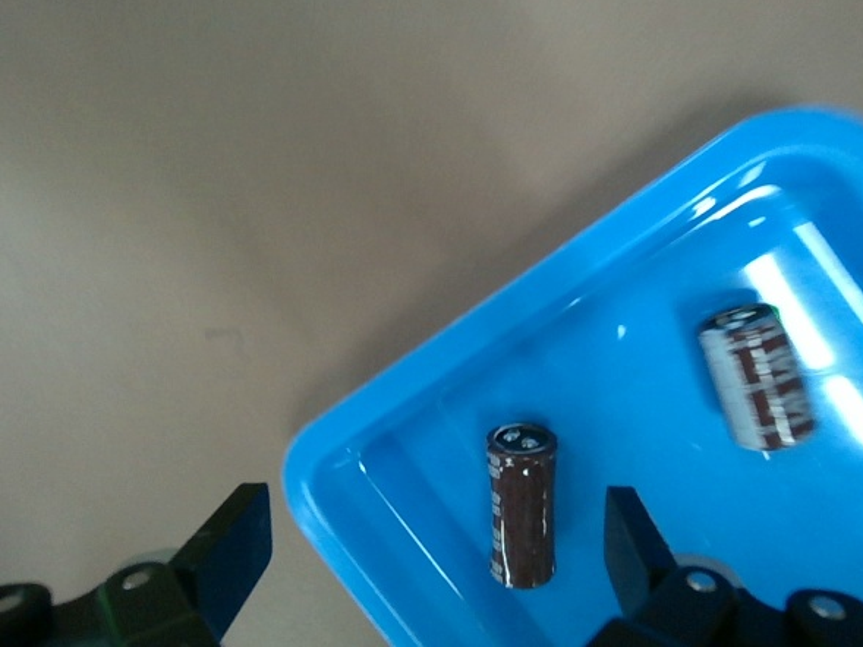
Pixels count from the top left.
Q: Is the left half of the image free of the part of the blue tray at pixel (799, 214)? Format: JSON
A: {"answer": "yes"}
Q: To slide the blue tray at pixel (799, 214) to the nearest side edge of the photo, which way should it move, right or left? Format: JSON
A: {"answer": "right"}
